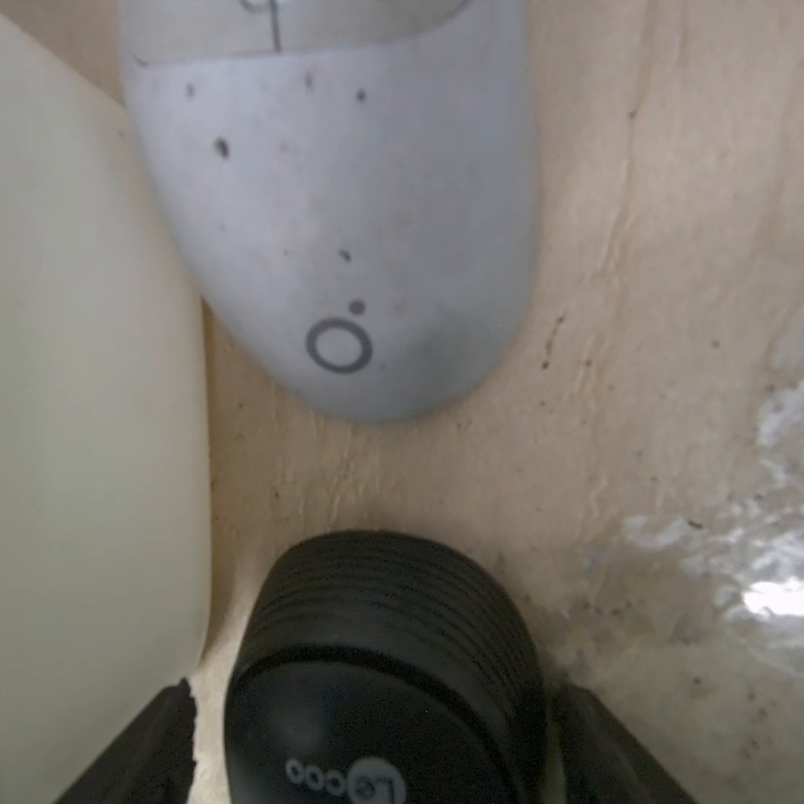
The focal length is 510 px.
What side-to-side motion aligns the claw with the black mouse at <383, 777>?

0.1 cm to the right

Looking at the image, how far left or right of the fingertips is the grey mouse at <334, 217>?

0.6 cm to the left

What distance is the black mouse at <383, 777> from the camera at?

8.5 cm

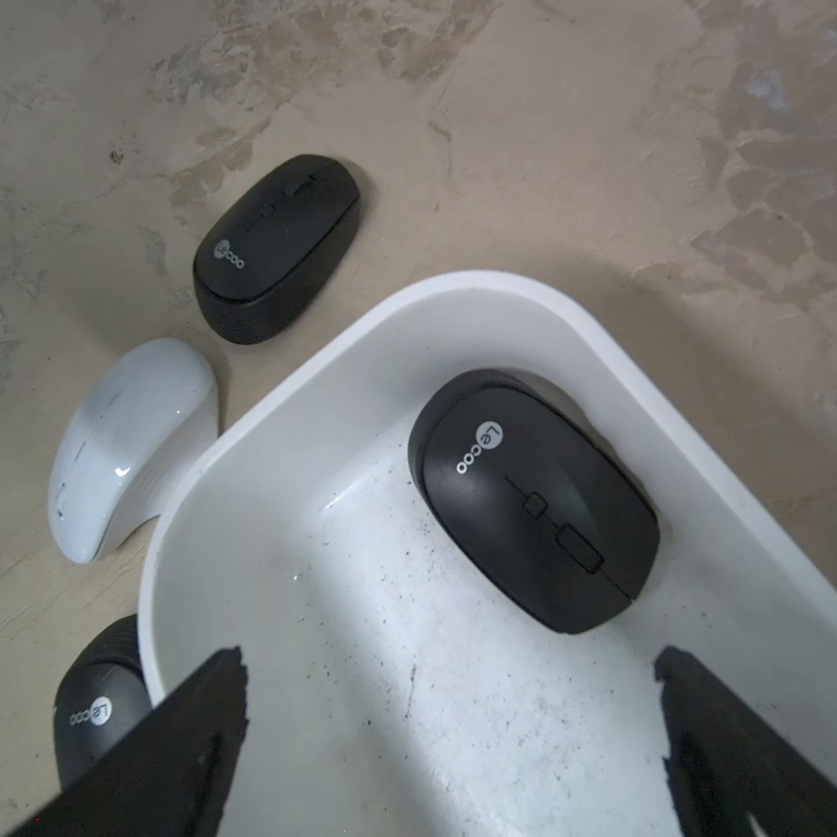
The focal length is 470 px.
What side-to-side motion aligns the claw with the mouse at <537, 499>?

2.9 cm to the right

What distance is the mouse at <537, 499> from the camera at?

16.2 cm

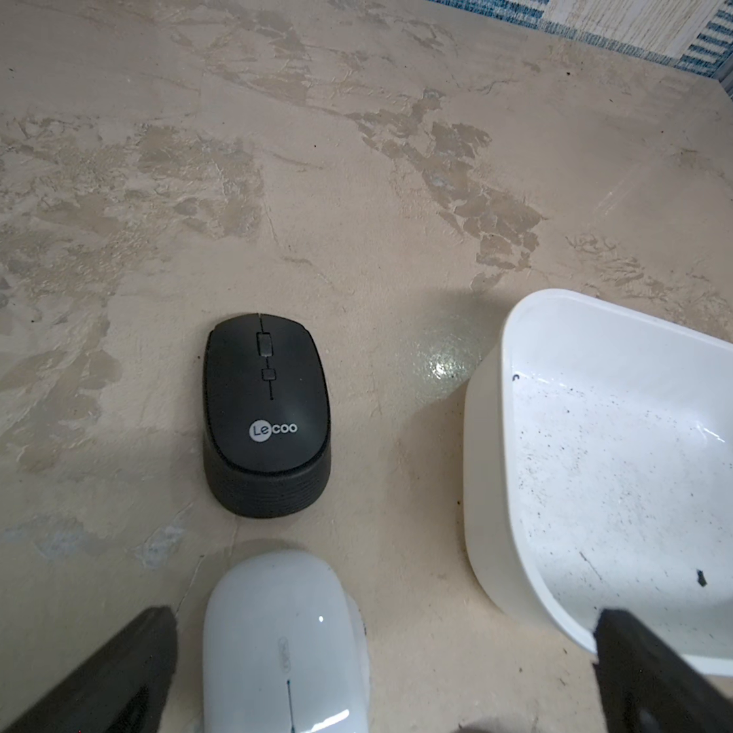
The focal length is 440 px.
What side-to-side motion aligns the claw with the glossy white mouse?

3.8 cm to the left

What distance is the glossy white mouse from the camera at?

15.6 cm

